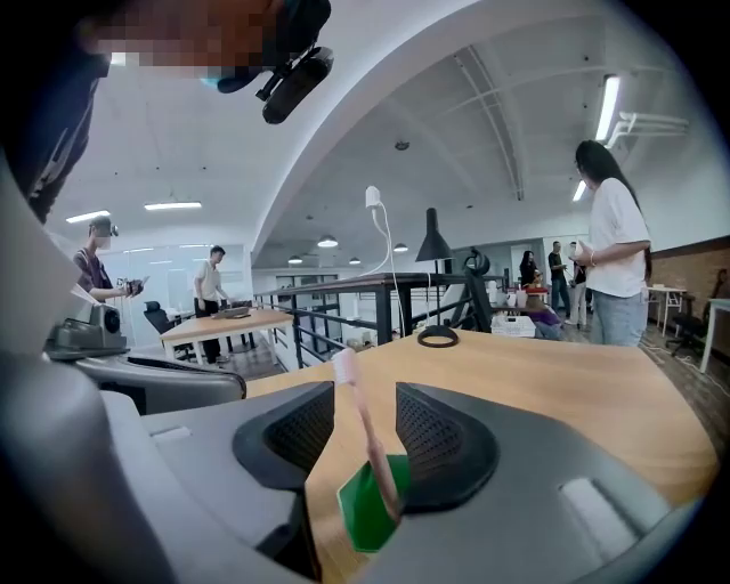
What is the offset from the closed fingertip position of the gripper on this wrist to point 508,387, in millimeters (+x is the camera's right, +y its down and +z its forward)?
(287, 128, 148)

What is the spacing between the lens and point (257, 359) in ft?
7.371

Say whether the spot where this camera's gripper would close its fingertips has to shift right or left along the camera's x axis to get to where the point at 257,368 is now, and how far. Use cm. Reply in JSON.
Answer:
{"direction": "left", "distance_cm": 142.2}

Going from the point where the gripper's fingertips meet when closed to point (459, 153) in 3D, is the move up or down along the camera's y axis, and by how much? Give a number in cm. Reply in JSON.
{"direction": "up", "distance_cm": 280.6}

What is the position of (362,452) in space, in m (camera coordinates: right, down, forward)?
(-0.004, 0.201, 0.174)

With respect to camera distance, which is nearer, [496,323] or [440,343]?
[440,343]

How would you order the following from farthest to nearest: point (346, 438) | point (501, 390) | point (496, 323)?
1. point (496, 323)
2. point (501, 390)
3. point (346, 438)

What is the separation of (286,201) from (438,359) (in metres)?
2.379

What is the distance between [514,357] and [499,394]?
19.2cm

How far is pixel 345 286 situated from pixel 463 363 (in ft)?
2.200

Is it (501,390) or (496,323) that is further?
(496,323)

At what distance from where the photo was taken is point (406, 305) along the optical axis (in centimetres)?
79.6

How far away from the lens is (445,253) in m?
0.501

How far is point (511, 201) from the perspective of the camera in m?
3.713

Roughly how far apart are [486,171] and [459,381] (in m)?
4.703

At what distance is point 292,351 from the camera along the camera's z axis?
1.414 m

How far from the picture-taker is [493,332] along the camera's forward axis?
0.784 m

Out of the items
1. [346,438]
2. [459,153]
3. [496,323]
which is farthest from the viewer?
[459,153]

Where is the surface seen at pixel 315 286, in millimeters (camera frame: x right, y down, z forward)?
(-359, -59, 1217)

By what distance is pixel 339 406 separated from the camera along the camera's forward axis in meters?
0.274

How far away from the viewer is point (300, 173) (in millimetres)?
1451

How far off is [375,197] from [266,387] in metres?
0.830

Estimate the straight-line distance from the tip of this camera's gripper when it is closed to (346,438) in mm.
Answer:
177

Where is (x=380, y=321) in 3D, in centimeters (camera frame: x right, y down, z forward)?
(6.7, 11.4, 73.8)

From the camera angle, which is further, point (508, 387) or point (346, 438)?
point (508, 387)

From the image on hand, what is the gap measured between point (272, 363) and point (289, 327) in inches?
48.78

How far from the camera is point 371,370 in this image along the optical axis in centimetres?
41.4
